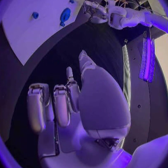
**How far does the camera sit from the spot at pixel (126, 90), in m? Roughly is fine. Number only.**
1.56

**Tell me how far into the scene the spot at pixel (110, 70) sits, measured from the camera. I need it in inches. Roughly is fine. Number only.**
50

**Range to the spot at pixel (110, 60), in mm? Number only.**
1316

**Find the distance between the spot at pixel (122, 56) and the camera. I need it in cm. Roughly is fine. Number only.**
207

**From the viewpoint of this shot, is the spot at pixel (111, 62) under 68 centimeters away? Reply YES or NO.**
NO

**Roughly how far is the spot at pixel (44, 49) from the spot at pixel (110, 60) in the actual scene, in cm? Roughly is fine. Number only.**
146

